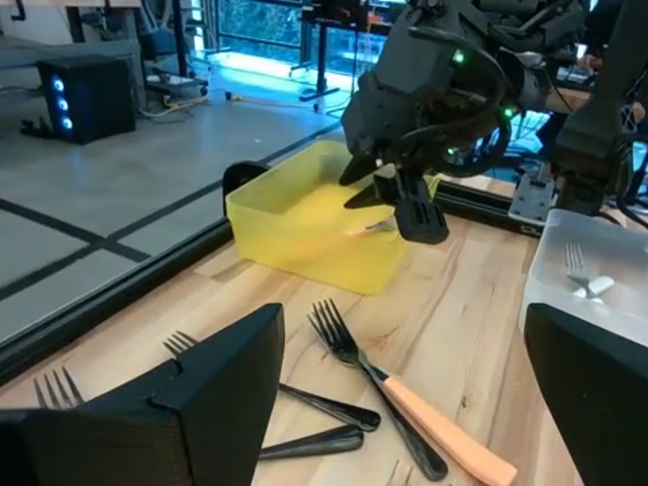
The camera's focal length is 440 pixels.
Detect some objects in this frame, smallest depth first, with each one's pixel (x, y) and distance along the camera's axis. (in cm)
orange handled utensil: [483, 465]; 28.1 cm
black fork: [60, 394]; 30.2 cm
black fork: [328, 323]; 38.6 cm
yellow plastic bin: [292, 218]; 56.1 cm

